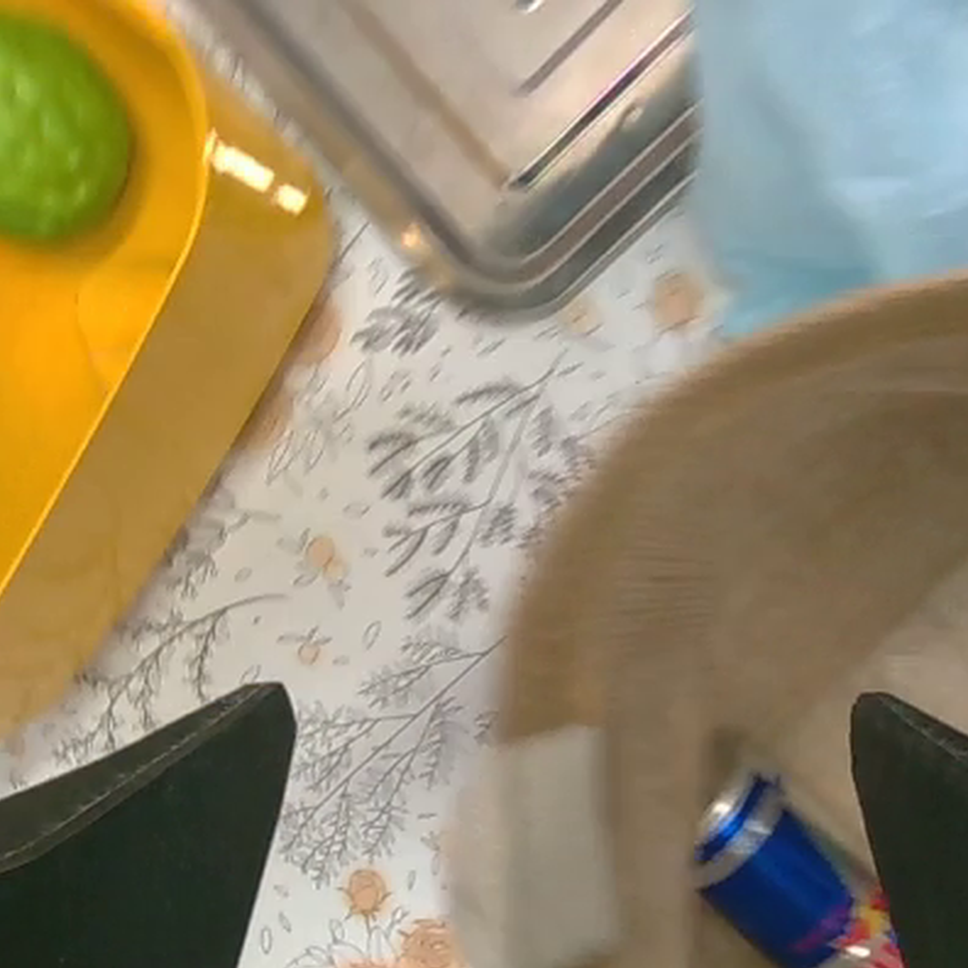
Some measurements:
The forward offset of the light blue plastic bag located at (893,140) from the gripper's fingertips along the approach axis is 14.9 centimeters.
The side of the gripper that the brown paper bag located at (915,490) is on is the right.
For the fingertips to be even with the blue-silver can located at (805,910), the arm must advance 4.0 centimeters.
The depth of the brown paper bag located at (915,490) is 32.0 centimeters.
The lateral move that lines the hand up with the light blue plastic bag located at (893,140) is 7.6 centimeters right.
